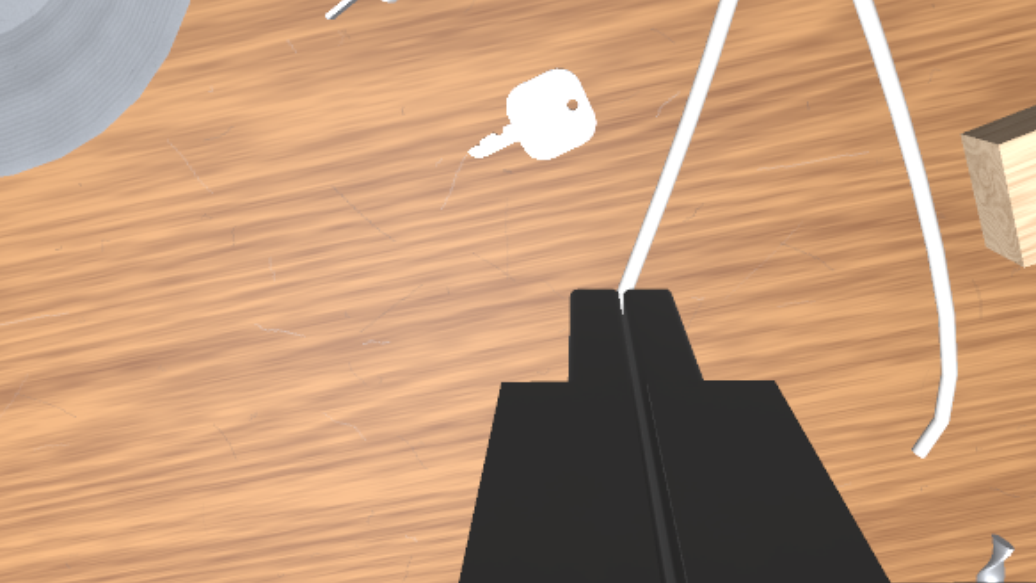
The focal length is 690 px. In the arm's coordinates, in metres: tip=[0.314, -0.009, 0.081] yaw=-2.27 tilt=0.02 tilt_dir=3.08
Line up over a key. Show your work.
Key: pixel (544, 118)
Where the gripper would land: (601, 210)
Offset right in the picture ≈ -0.020 m
Offset up in the picture ≈ 0.034 m
Picture right, in the arm's axes = (cos(yaw), sin(yaw)) = (cos(-2.27), sin(-2.27)) = (-0.644, -0.765)
Picture up, in the arm's axes = (-sin(yaw), cos(yaw)) = (0.765, -0.644)
Move = offset right · picture right + offset up · picture up = -0.020 · (-0.644, -0.765) + 0.034 · (0.765, -0.644) = (0.039, -0.007) m
New position = tip + move = (0.314, -0.009) + (0.039, -0.007) = (0.353, -0.016) m
Length of the move = √(0.039² + (-0.007)²) = 0.040 m
Already lined up (within 0.02 m)? 0.040 ≥ 0.02, so no
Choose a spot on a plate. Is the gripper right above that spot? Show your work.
Plate: pixel (27, 9)
Where the gripper would land: (601, 210)
Offset right in the picture ≈ -0.187 m
Offset up in the picture ≈ 0.070 m
Picture right, in the arm's axes = (cos(yaw), sin(yaw)) = (cos(-2.27), sin(-2.27)) = (-0.644, -0.765)
Picture up, in the arm's axes = (-sin(yaw), cos(yaw)) = (0.765, -0.644)
Move = offset right · picture right + offset up · picture up = -0.187 · (-0.644, -0.765) + 0.070 · (0.765, -0.644) = (0.174, 0.098) m
New position = tip + move = (0.314, -0.009) + (0.174, 0.098) = (0.488, 0.089) m
Length of the move = √(0.174² + 0.098²) = 0.200 m
Lined up (within 0.02 m)? 0.200 ≥ 0.02, so no
